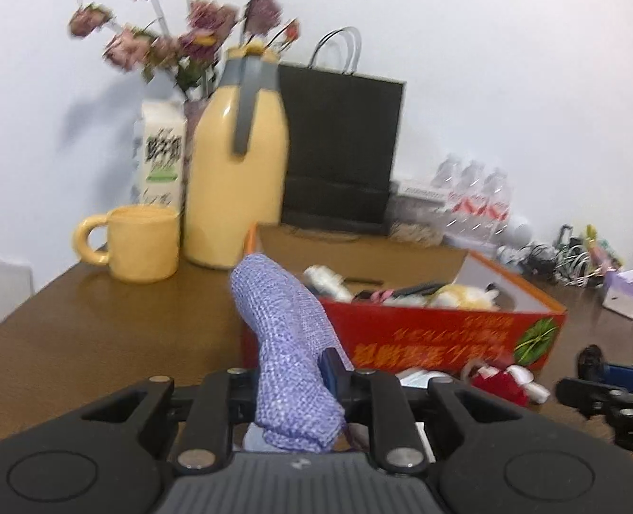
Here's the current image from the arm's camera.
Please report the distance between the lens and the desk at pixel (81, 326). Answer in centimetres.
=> 27.7 centimeters.
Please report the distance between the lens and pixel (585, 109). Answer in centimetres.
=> 70.9 centimeters.
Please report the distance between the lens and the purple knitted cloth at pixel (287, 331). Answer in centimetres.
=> 13.2 centimeters.
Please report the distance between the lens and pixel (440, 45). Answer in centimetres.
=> 64.7 centimeters.
